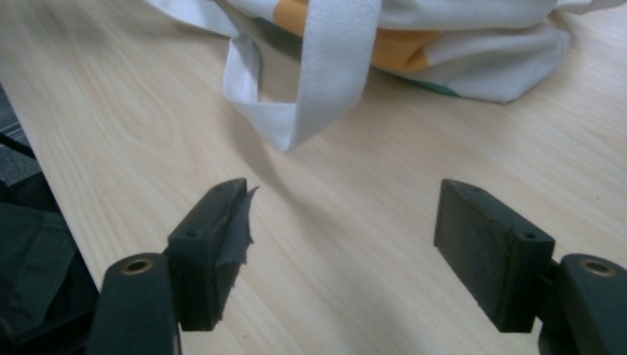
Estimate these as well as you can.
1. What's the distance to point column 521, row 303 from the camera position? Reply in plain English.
It's roughly 7.0 cm from the lens.
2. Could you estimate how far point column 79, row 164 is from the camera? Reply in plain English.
Roughly 18.5 cm.
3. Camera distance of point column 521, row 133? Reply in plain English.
18.8 cm from the camera.
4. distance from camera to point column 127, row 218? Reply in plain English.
Estimated at 16.3 cm.
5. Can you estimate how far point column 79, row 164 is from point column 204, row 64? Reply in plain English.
Somewhere around 10.8 cm.
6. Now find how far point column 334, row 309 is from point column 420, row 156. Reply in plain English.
About 9.7 cm.
